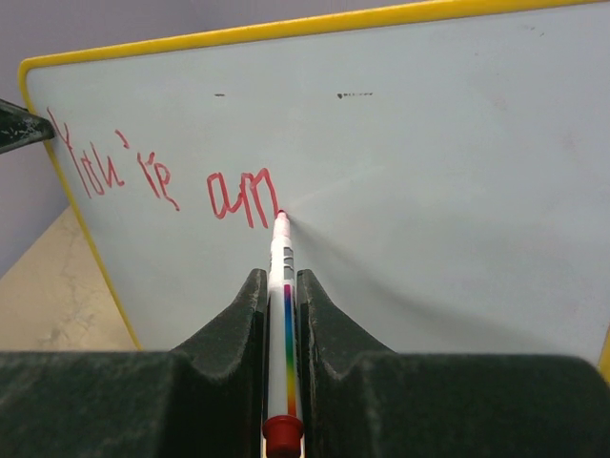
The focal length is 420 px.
<question>Check which of the point at (437, 281) and the point at (492, 83) is farther from the camera.</question>
<answer>point at (437, 281)</answer>
<question>How far is the point at (179, 328) from where the picture was taken? In millimeters, please. Just the number.</question>
<answer>323</answer>
<question>How far do you reckon the point at (179, 328) is from the point at (178, 260)? In millimeters, please. Just the number.</question>
<answer>73</answer>
<question>How far back is the point at (178, 260) relative to the point at (315, 139), as seen by the camera? In millimeters, please. Just the number.</question>
<answer>95</answer>
<question>Report the depth value at the point at (238, 285). In millimeters, please. Just the number.</question>
<answer>263</answer>
<question>So how far away from us is the point at (10, 188) in this picture? In millimeters, please. Just the number.</question>
<answer>590</answer>
<question>how far the point at (238, 285) from the point at (492, 83)
In millimeters, please. Just the number.</question>
<answer>182</answer>
<question>What's the spatial distance between the point at (437, 281) and the point at (315, 139)? In millimeters, please. Just the number.</question>
<answer>85</answer>
